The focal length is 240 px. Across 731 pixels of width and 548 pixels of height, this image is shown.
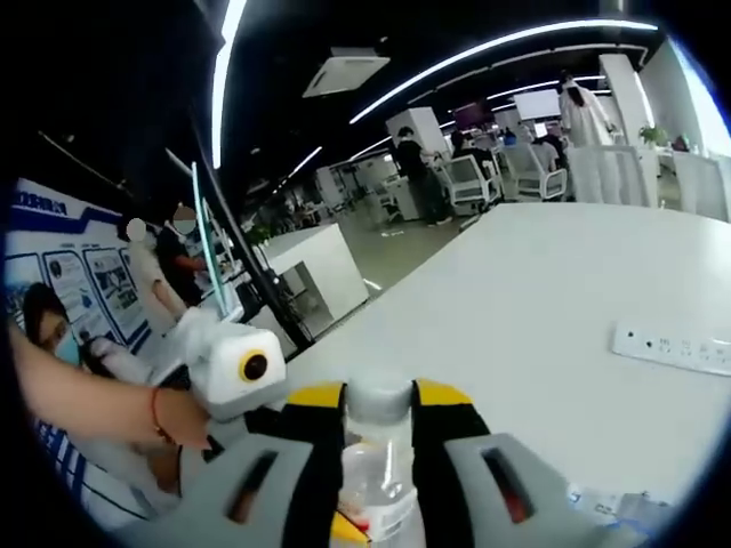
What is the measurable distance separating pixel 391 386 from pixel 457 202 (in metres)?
2.754

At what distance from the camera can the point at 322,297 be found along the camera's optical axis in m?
1.895

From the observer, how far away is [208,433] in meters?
0.113

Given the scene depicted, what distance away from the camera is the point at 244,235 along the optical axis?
451 millimetres

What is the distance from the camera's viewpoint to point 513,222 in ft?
2.019

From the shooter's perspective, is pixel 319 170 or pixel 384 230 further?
pixel 319 170

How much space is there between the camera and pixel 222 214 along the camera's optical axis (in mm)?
409

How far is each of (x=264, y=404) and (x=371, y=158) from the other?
558.7 cm

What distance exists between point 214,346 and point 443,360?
0.890ft

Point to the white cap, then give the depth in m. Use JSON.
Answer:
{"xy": [378, 399], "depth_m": 0.105}

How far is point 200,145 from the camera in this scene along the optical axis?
1.129 ft

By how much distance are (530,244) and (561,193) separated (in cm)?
213.2

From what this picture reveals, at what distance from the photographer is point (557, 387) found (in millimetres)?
183

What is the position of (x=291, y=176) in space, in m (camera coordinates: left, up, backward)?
(1.937, 2.304, -4.893)

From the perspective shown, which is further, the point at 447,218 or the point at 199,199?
the point at 447,218

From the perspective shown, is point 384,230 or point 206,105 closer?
point 206,105

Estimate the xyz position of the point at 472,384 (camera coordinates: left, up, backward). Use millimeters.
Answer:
(-113, -127, -247)

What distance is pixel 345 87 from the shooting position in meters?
2.586
